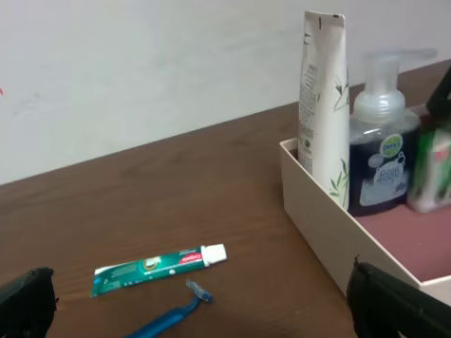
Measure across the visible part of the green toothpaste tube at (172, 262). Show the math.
True size ≈ 14.3 cm
Opposite edges: (94, 282), (224, 249)
Size in pixels = √((224 − 94)² + (282 − 249)²) = 134 px
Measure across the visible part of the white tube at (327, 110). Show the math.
True size ≈ 4.2 cm
Opposite edges: (299, 110), (348, 110)
Size in pixels = 348 − 299 = 49 px
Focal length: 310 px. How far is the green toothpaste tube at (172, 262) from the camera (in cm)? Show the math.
Depth = focal length × true size / size in pixels = 310 × 14.3 / 134 = 33.1 cm
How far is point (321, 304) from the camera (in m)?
0.260
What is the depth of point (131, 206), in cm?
44.4
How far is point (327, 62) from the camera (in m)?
0.228
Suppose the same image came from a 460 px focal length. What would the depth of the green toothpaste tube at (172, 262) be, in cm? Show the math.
Depth = focal length × true size / size in pixels = 460 × 14.3 / 134 = 49.1 cm
